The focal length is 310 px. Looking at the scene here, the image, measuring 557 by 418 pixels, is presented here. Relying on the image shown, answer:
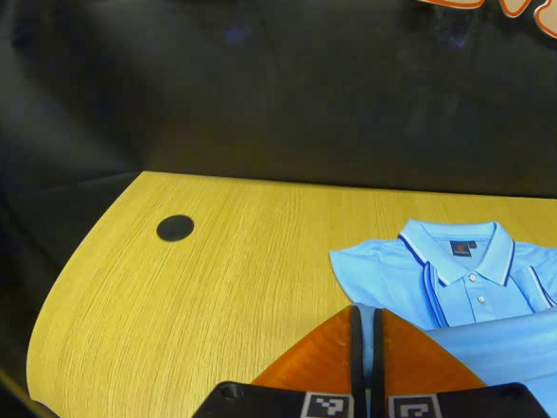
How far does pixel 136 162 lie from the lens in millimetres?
475

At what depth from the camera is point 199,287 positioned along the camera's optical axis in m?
0.318

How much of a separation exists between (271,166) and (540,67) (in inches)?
16.70

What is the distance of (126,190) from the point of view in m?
0.476

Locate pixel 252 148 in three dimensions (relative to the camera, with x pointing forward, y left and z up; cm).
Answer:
(42.3, 4.0, 9.5)

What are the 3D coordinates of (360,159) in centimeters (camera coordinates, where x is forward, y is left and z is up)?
(40.9, -11.4, 8.0)

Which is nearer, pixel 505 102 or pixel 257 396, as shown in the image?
pixel 257 396

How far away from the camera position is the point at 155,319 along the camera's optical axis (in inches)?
11.21

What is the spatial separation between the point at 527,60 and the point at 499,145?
15.4cm

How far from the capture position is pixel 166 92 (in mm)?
371

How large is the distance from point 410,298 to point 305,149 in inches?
10.22

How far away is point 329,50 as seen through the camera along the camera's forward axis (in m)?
0.305

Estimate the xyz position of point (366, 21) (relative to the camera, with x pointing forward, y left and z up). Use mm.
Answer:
(271, -82, 241)

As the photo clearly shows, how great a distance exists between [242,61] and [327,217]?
0.834 ft

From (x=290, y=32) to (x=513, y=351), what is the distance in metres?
0.416

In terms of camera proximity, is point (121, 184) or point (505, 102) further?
point (121, 184)

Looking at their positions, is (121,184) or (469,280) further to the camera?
(121,184)

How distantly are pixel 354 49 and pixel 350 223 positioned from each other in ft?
0.823

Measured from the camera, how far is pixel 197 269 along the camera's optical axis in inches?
13.40

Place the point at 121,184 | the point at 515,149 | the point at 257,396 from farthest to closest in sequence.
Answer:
the point at 121,184 > the point at 515,149 > the point at 257,396

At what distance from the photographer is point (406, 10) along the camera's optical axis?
25.0cm

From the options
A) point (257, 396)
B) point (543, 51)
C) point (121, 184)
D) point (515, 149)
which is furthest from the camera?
point (121, 184)

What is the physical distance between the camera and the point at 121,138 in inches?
17.17
